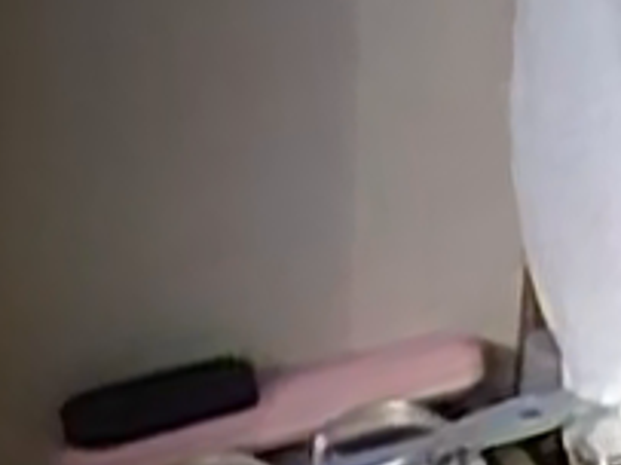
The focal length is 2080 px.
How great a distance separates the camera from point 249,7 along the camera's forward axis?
903mm

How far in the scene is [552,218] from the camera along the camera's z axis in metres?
0.886

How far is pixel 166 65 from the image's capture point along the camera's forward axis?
882 mm

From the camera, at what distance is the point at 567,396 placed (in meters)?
0.908

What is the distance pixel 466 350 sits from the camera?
0.940m

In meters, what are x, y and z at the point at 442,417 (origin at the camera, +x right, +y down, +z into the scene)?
(0.058, 0.081, 0.906)

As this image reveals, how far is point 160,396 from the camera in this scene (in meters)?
0.875

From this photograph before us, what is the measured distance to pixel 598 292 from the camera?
909mm

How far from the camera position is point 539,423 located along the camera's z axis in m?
0.906

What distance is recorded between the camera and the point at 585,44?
0.827 meters
